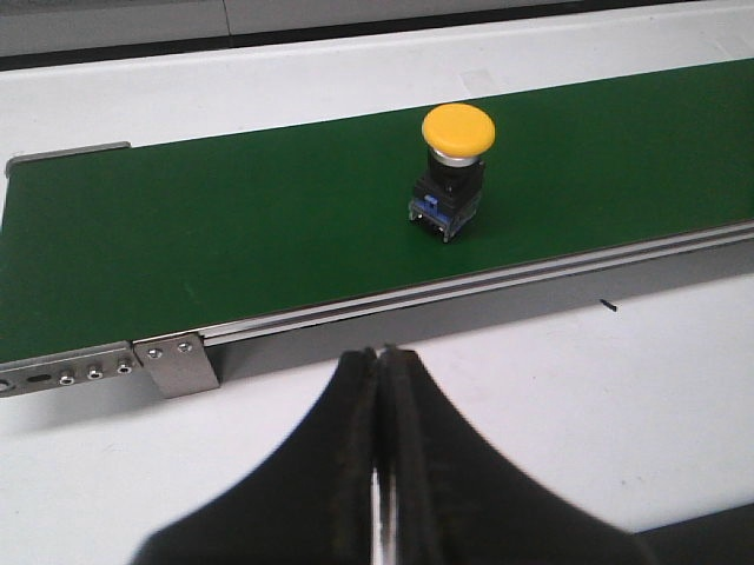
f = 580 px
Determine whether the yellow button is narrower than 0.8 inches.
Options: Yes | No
No
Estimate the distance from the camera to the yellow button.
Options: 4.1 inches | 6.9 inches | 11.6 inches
11.6 inches
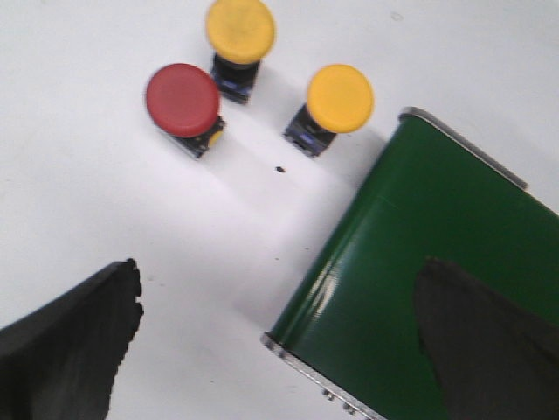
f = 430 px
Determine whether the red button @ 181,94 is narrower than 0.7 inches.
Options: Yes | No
No
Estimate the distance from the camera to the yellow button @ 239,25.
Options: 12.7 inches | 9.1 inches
9.1 inches
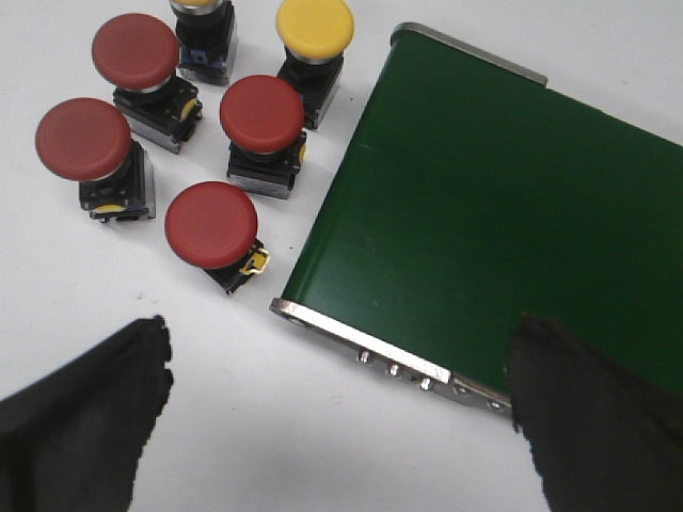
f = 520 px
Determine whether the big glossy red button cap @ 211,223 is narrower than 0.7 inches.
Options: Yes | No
No
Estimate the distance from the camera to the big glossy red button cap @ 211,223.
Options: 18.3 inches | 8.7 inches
8.7 inches
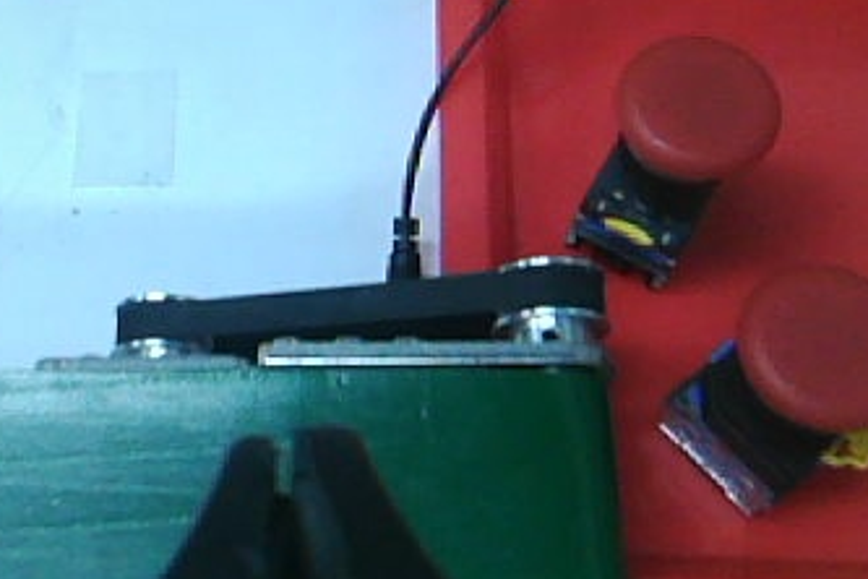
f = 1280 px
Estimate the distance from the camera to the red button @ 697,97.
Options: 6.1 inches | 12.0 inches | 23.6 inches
12.0 inches
